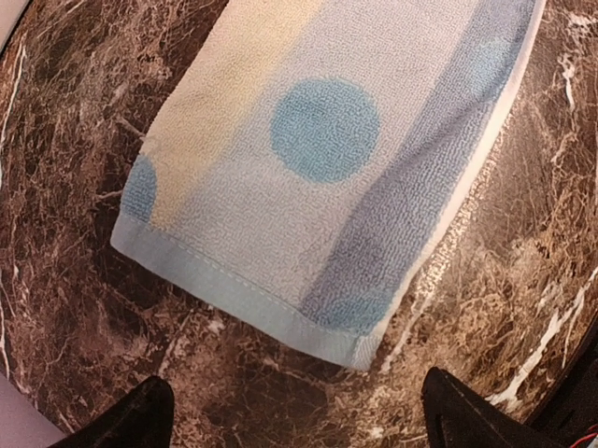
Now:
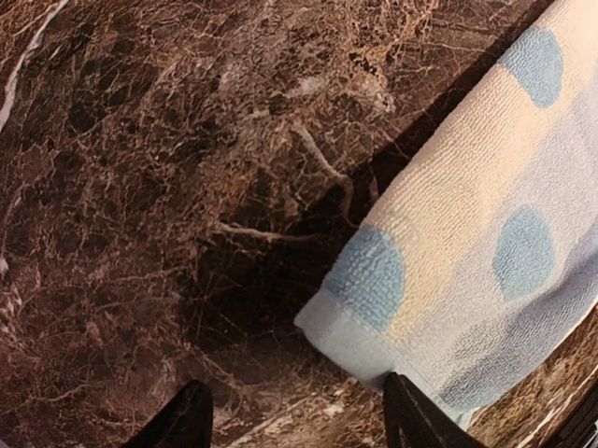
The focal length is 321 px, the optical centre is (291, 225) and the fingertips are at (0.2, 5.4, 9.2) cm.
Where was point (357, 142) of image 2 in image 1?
[152, 109]
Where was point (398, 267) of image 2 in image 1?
[148, 171]
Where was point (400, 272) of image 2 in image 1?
[150, 174]
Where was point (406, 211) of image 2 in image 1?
[154, 132]
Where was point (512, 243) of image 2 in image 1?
[295, 120]
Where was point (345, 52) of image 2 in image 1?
[134, 59]
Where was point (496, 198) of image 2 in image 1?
[252, 88]
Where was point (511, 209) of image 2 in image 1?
[280, 90]
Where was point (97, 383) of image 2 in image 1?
[73, 334]
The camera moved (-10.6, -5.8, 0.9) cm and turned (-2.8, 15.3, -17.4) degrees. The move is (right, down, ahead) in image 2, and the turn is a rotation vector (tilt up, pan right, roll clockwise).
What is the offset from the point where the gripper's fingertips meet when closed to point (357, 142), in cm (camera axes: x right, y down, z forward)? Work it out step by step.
In image 1: (152, 109)
Lens distortion: large, but it mostly cancels out here
Corrected for the turn = (152, 109) rotated by (2.8, -15.3, 17.4) degrees = (85, 13)
Shift in x = 85 - 357 = -272 px
Pixels from centre = 85 - 291 = -206 px
Depth = (focal length * move right - pixels from centre * move ahead) / shift = (321 * (-10.6) - (-206) * 0.9) / (-272) = (-3402.6 - (-185.4)) / (-272) = -3217.2 / (-272) = 11.8 cm
Right of the camera: about 2.5 cm
Down from the camera: about -3.2 cm
Offset = (right, down, depth) - fingertips = (2.5, -3.2, 11.8) - (0.2, 5.4, 9.2) = (2.3, -8.6, 2.6) cm
Would closing now pinch that exact spot? no
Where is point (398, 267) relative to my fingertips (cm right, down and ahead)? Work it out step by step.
In image 1: (148, 171)
Lens distortion: large, but it mostly cancels out here
Corrected for the turn = (148, 171) rotated by (2.8, -15.3, 17.4) degrees = (58, 82)
Shift in x = 58 - 398 = -340 px
Pixels from centre = 58 - 291 = -233 px
Depth = (focal length * move right - pixels from centre * move ahead) / shift = (321 * (-10.6) - (-233) * 0.9) / (-340) = (-3402.6 - (-209.7)) / (-340) = -3192.9 / (-340) = 9.4 cm
Right of the camera: about 3.3 cm
Down from the camera: about 1.3 cm
Offset = (right, down, depth) - fingertips = (3.3, 1.3, 9.4) - (0.2, 5.4, 9.2) = (3.1, -4.1, 0.2) cm
Would closing now pinch that exact spot? no
